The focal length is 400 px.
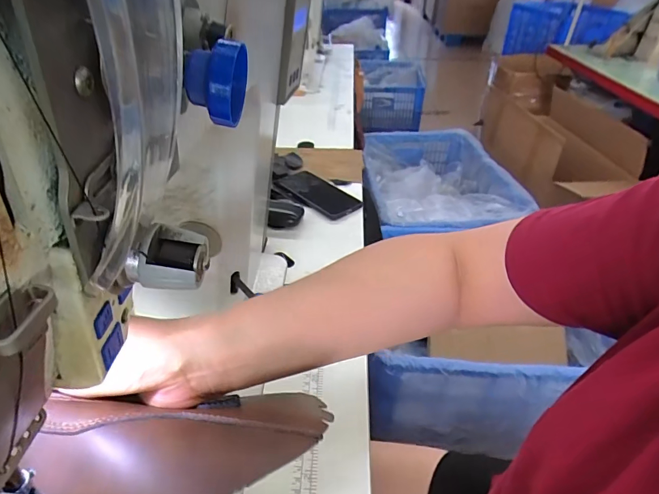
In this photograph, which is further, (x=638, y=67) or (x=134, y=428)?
(x=638, y=67)

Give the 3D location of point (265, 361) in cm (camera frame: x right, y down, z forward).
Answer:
(-4.1, 7.3, 25.3)

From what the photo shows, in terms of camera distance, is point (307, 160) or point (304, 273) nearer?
point (304, 273)

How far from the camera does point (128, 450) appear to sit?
0.19 m

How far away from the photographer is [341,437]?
39.3 cm

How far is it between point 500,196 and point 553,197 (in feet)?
1.51

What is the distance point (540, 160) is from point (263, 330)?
1571mm

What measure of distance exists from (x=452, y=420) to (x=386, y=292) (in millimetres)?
546

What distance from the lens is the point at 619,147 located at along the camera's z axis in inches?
60.62

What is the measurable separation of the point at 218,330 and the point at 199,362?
0.02 meters

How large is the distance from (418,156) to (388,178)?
296 mm

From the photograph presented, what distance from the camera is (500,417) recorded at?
2.325ft

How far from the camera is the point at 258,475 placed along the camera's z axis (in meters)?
0.19

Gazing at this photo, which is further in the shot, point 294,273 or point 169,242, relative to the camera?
point 294,273

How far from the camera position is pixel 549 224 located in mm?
289

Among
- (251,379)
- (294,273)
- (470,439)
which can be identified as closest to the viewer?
(251,379)

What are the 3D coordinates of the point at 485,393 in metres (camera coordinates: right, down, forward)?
(0.281, 0.263, 0.725)

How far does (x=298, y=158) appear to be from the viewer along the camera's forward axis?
917 millimetres

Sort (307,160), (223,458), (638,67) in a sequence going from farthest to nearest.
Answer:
(638,67) → (307,160) → (223,458)

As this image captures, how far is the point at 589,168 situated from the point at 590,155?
0.05 m

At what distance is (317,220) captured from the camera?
0.71 meters

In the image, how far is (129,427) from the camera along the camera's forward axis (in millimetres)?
199

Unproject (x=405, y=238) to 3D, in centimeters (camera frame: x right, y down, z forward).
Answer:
(6.6, -0.7, 34.6)
